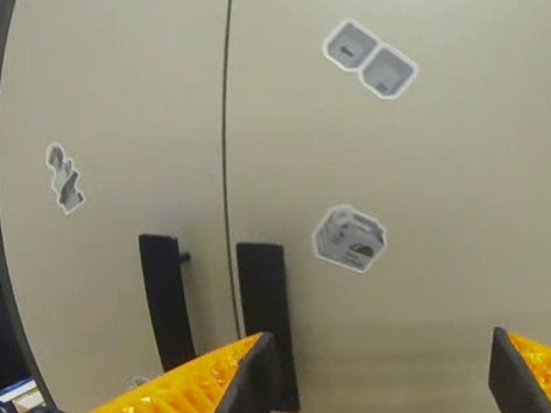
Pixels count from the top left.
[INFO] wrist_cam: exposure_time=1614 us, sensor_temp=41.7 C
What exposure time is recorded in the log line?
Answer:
The recorded exposure time is 1614 us.
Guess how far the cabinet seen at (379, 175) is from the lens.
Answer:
around 260 millimetres
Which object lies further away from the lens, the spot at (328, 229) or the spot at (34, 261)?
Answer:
the spot at (34, 261)
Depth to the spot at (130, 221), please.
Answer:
around 326 millimetres
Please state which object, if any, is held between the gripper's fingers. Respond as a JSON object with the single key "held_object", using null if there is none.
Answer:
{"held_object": null}
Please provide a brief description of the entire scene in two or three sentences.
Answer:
The view is dominated by a pale, cream-coloured double-door unit with a black handle on each door. Several greyish stickers with white borders are attached to the doors. Parts of an orange and black gripper are visible along the lower edge of the image.
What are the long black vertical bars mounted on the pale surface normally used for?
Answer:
Pulling the doors open
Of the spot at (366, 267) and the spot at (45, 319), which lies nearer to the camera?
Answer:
the spot at (366, 267)
